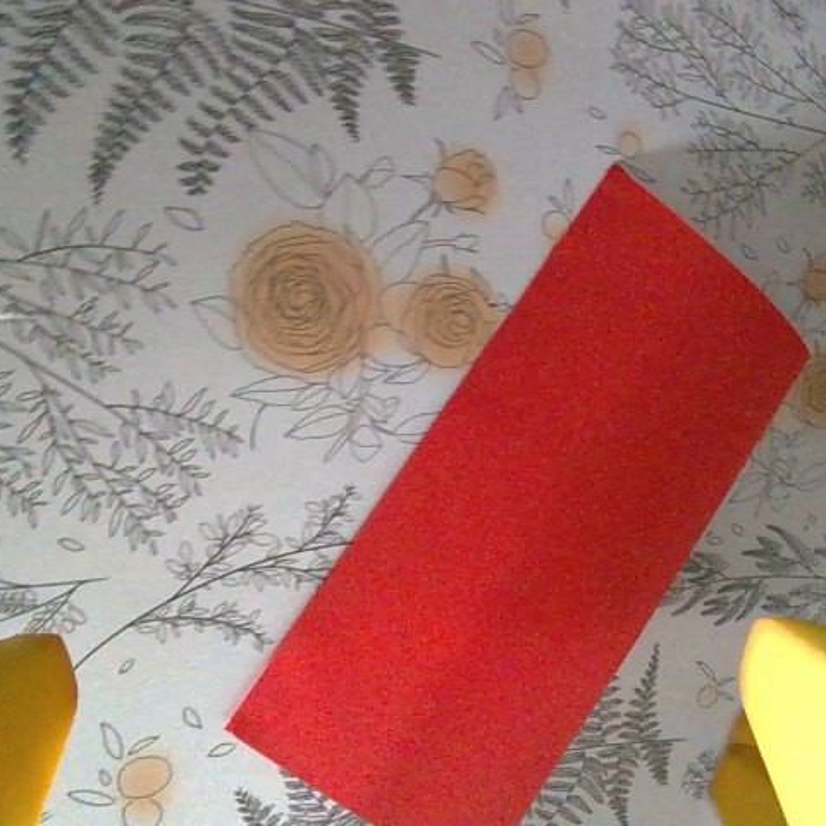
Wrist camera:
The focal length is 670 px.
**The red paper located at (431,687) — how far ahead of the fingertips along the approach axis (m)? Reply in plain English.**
Along the gripper's pointing direction, the red paper located at (431,687) lies ahead of the fingertips by 0.070 metres.

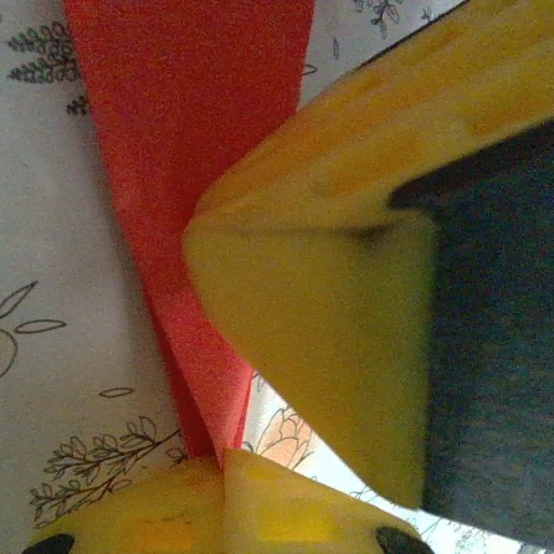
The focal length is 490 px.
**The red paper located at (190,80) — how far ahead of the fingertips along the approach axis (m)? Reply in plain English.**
Along the gripper's pointing direction, the red paper located at (190,80) lies ahead of the fingertips by 0.010 metres.

